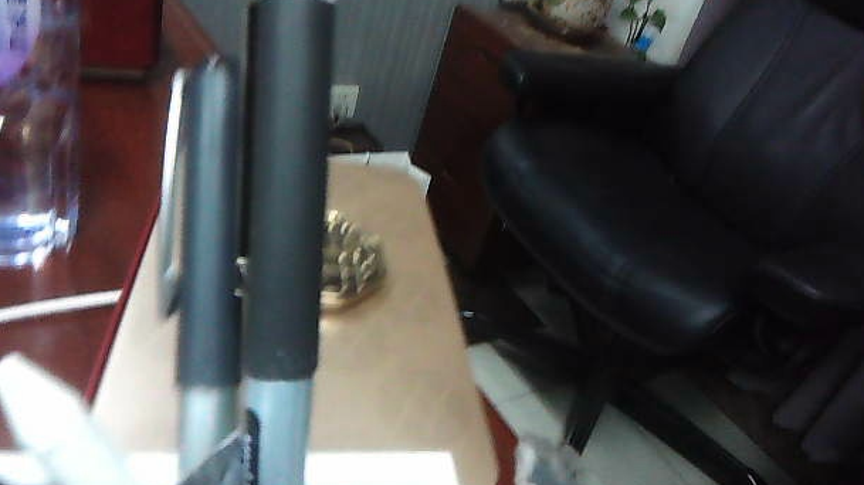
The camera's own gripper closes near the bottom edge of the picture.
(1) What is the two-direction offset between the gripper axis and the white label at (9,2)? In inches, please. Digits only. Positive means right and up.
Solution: [-5.7, 1.3]
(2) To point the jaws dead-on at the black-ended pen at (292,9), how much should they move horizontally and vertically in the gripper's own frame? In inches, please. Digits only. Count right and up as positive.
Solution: [-0.4, 2.4]
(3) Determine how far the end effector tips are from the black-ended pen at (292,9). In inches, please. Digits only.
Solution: 2.6
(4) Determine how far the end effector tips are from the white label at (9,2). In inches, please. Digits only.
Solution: 8.9
